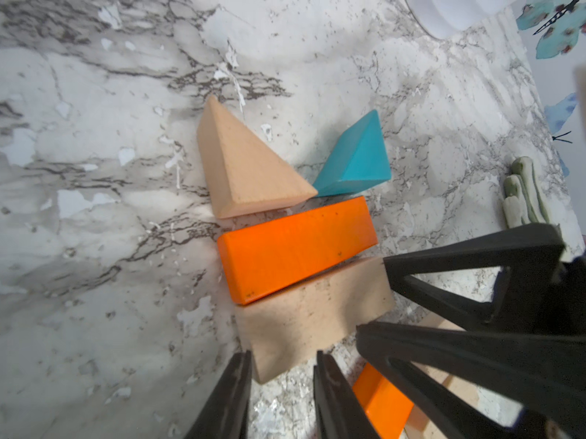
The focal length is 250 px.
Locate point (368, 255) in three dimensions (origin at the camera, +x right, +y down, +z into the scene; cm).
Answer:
(4.9, 2.2, 16.3)

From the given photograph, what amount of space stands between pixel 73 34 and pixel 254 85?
0.080m

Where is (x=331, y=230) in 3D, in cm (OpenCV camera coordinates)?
(2.0, 0.6, 13.1)

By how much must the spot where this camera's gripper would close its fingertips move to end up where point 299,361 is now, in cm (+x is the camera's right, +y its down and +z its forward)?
(0.8, 0.7, 1.3)

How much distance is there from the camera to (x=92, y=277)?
0.085 m

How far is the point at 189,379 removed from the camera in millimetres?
96

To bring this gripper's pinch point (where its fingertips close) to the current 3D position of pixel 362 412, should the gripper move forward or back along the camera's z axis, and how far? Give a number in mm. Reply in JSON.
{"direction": "back", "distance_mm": 29}

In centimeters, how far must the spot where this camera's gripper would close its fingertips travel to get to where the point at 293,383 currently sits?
3.4

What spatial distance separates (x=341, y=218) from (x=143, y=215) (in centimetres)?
9.5

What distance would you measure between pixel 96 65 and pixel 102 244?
7.0 centimetres

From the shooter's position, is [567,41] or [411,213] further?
[567,41]

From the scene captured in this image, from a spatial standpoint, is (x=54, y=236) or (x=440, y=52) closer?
(x=54, y=236)

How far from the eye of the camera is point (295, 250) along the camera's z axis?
11.6cm

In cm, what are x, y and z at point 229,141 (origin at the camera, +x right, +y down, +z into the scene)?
(-2.4, -2.7, 9.2)

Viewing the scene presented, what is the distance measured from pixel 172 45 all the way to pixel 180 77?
16mm

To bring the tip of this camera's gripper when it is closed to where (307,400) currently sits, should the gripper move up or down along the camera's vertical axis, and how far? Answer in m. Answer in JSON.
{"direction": "down", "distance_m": 0.032}

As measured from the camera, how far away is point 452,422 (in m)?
0.100

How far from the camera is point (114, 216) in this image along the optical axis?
92 millimetres

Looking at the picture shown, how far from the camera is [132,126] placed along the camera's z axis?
101mm

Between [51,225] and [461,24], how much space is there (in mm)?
355

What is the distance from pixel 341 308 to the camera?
0.411 ft

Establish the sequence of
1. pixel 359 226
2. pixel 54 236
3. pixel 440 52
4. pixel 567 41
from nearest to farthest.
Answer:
pixel 54 236 → pixel 359 226 → pixel 440 52 → pixel 567 41

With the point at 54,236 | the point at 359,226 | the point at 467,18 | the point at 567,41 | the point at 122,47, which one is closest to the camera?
the point at 54,236

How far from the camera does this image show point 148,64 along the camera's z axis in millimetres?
109

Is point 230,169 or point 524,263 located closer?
point 230,169

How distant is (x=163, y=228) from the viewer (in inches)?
3.96

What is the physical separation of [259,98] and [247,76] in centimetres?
1.3
